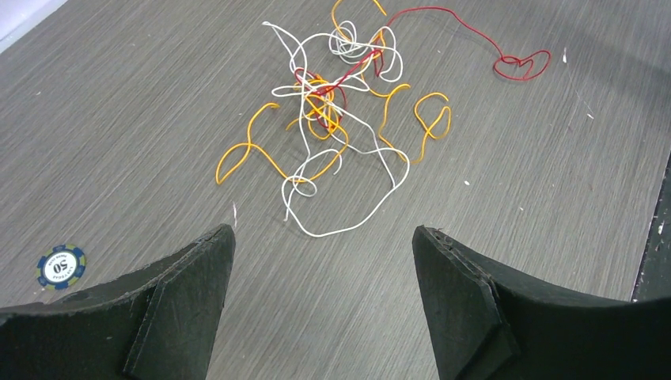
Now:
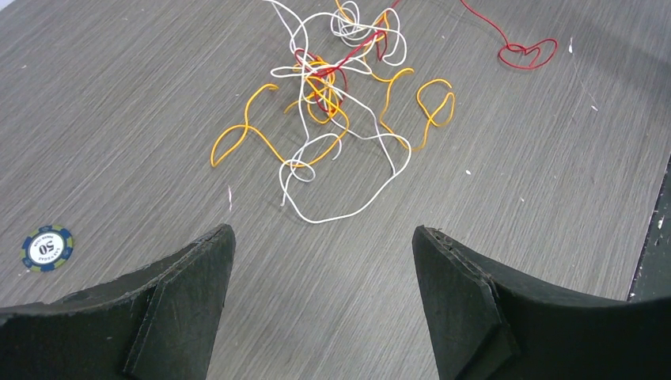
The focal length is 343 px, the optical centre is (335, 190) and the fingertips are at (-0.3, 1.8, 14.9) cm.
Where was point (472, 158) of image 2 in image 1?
[471, 169]
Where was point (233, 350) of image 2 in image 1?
[240, 363]
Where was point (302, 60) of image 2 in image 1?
[302, 79]
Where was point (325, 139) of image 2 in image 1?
[326, 155]
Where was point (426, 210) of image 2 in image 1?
[426, 221]
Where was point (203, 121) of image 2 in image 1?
[208, 140]
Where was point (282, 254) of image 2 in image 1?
[286, 268]
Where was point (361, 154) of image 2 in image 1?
[361, 168]
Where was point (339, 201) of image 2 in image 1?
[340, 215]
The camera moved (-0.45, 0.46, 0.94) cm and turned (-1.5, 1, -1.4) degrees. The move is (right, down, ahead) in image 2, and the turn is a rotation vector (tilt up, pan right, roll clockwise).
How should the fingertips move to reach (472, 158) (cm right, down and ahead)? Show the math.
Same point in image 1: (471, 169)
Lens distortion: small
With the camera's turn undone = (471, 169) rotated by (1.5, -1, 1.4) degrees = (465, 163)
Disparity in x = 465 − 472 = -7 px, too small to triangulate
Depth ≈ 36.0 cm
Right of the camera = (x − centre x) × depth / focal length = (472 − 335) × 36.0 / 343 = 14.4 cm
Down from the camera = (y − centre y) × depth / focal length = (158 − 190) × 36.0 / 343 = -3.4 cm
From the fingertips = (right, down, depth) − fingertips = (14.4, -3.4, 36.0) − (-0.3, 1.8, 14.9) = (14.7, -5.2, 21.1) cm
Between the fingers? no
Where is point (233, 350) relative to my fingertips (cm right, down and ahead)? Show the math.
Same point in image 1: (240, 363)
Lens distortion: small
With the camera's turn undone = (240, 363) rotated by (1.5, -1, 1.4) degrees = (231, 350)
Disparity in x = 231 − 233 = -2 px, too small to triangulate
Depth ≈ 28.3 cm
Right of the camera = (x − centre x) × depth / focal length = (233 − 335) × 28.3 / 343 = -8.4 cm
Down from the camera = (y − centre y) × depth / focal length = (350 − 190) × 28.3 / 343 = 13.2 cm
From the fingertips = (right, down, depth) − fingertips = (-8.4, 13.2, 28.3) − (-0.3, 1.8, 14.9) = (-8.1, 11.4, 13.4) cm
Between the fingers? no
